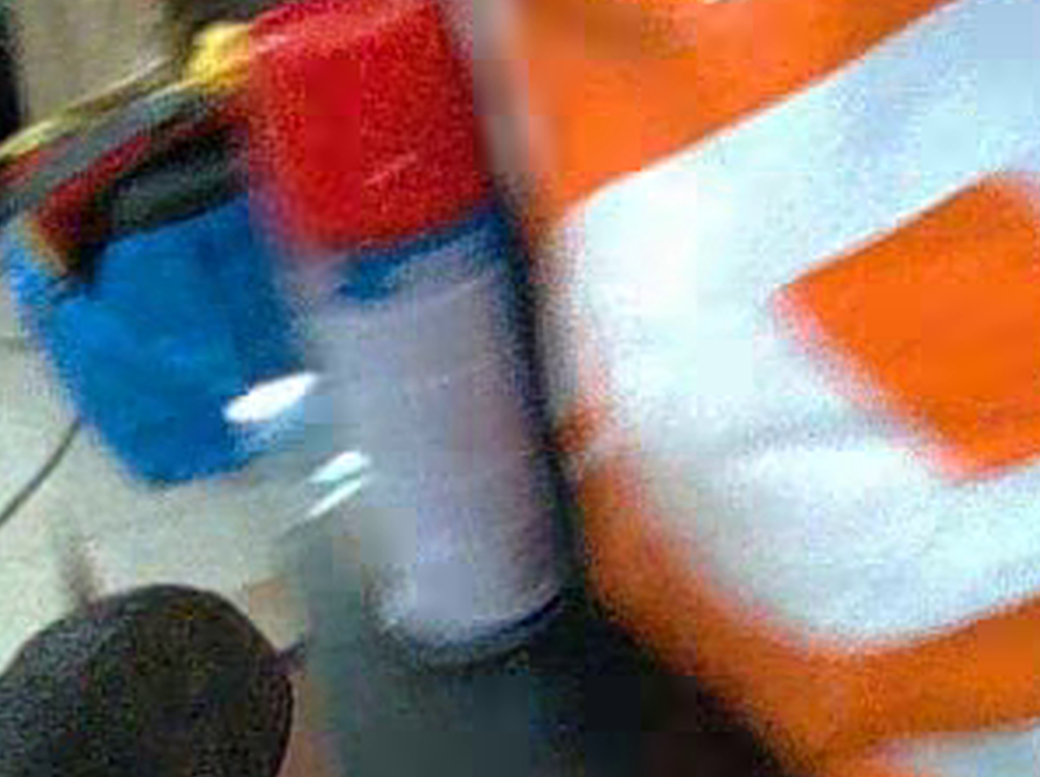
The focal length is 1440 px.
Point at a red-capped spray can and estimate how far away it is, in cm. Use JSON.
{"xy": [369, 162], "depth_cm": 33.0}
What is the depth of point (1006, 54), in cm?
22.7
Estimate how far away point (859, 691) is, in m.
0.299
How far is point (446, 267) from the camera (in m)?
0.350
